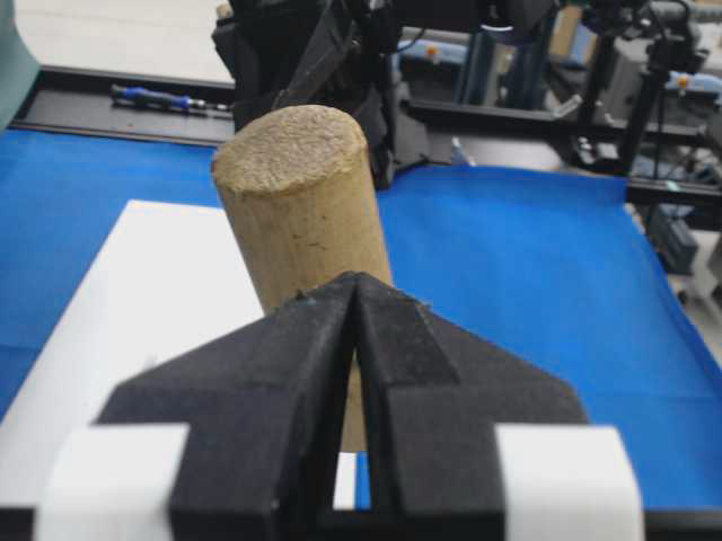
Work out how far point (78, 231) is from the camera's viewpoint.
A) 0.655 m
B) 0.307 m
A) 0.655 m
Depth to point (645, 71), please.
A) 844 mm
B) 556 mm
A) 844 mm
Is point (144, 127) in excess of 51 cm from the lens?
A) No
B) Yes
B) Yes
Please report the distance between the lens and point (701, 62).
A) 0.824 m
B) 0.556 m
A) 0.824 m
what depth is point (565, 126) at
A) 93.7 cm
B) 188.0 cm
A) 93.7 cm
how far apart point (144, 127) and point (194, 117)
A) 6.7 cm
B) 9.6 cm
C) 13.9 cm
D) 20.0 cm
A) 6.7 cm
